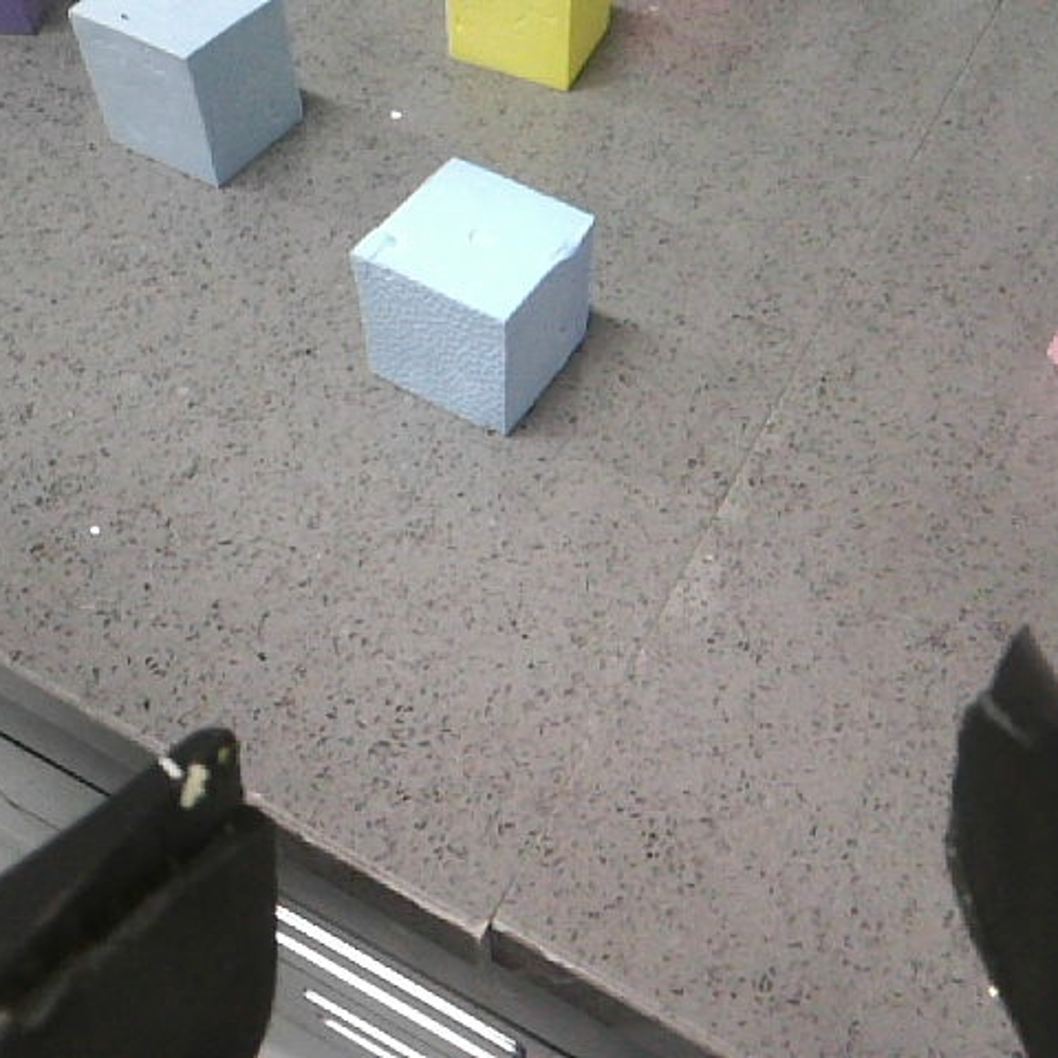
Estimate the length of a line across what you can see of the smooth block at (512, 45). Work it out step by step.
Real size ≈ 6.9 cm
Edges: (450, 45), (596, 45)
Size in pixels = 596 - 450 = 146 px
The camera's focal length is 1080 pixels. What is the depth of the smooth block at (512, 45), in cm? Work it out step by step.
Depth = focal length × real size / size in pixels = 1080 × 6.9 / 146 = 51.0 cm
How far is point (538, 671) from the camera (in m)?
0.340
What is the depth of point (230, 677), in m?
0.333
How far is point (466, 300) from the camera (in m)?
0.348
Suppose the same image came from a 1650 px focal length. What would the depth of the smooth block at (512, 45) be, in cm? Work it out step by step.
Depth = focal length × real size / size in pixels = 1650 × 6.9 / 146 = 78.0 cm
